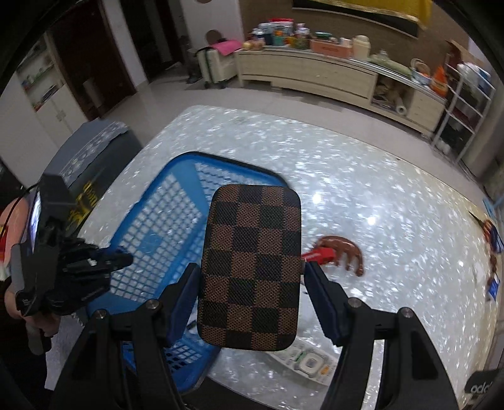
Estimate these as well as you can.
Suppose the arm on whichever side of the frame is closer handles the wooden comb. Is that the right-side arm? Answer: Yes.
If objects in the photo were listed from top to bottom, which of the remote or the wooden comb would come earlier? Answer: The wooden comb.
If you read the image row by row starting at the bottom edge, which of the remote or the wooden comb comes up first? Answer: The remote.
